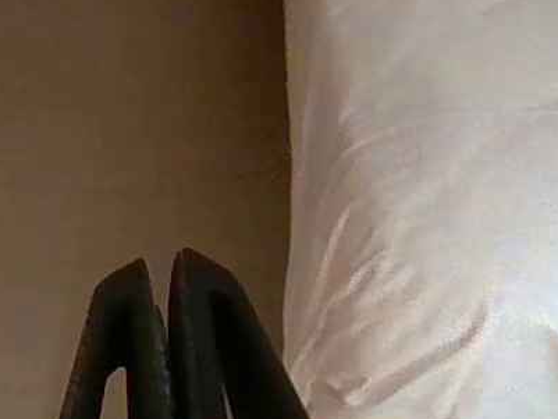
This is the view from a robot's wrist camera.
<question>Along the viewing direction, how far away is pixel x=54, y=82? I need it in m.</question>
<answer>1.700 metres</answer>
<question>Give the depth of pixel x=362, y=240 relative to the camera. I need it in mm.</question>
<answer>571 millimetres</answer>
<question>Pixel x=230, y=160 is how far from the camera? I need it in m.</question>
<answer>1.558 metres</answer>
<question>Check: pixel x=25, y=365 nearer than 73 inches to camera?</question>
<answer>yep</answer>
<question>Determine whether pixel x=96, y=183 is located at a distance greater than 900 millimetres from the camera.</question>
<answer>yep</answer>
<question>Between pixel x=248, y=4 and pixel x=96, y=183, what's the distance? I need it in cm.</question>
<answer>71.5 centimetres</answer>
